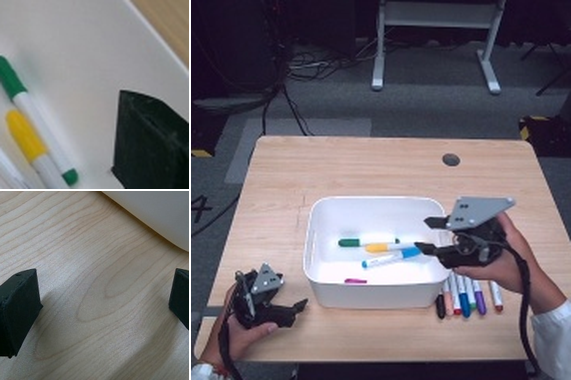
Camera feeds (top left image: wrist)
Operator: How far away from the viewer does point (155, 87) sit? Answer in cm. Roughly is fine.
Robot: I'd say 23 cm.
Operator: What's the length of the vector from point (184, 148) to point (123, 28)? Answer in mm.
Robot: Roughly 168 mm in a straight line.
